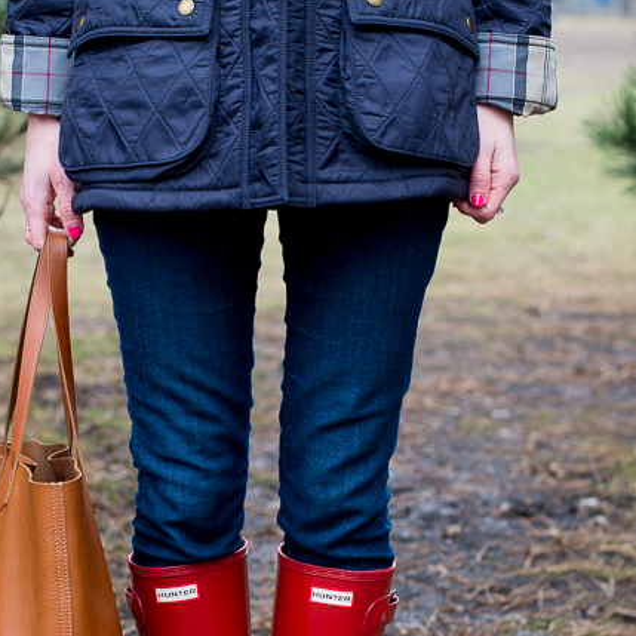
- From the viewpoint of this shot, is the quilted jacket pocket located at (143, 63) under 3.3 metres away? Answer yes or no.
- Yes.
- what depth is the leather bag handle located at (33, 350) at
- 1.95 metres.
- How far off is the denim jeans located at (215, 371) from whoever took this picture?
- 1.92 metres.
- Camera distance of the surface at (141, 190)?
- 1.80 metres.
- How far from the camera would you say the surface at (349, 417) is?
- 1.92 metres.
- Q: distance between the surface at (375, 423) and the leather bag handle located at (33, 350)?
- 0.34 metres.
- distance camera the surface at (375, 423)
- 1.93 metres.
- Camera-to-surface at (153, 74) range?
- 1.77 metres.
